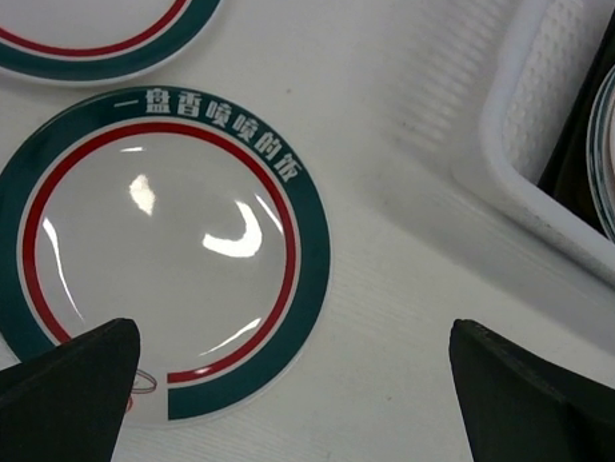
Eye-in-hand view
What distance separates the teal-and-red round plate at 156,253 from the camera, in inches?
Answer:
12.4 inches
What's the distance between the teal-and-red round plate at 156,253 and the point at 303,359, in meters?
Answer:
0.115 meters
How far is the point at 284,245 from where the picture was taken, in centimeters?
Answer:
33.5 centimeters
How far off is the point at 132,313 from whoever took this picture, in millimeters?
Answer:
308 millimeters
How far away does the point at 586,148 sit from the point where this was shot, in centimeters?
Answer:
36.0 centimeters
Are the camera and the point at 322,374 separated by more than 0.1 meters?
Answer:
yes
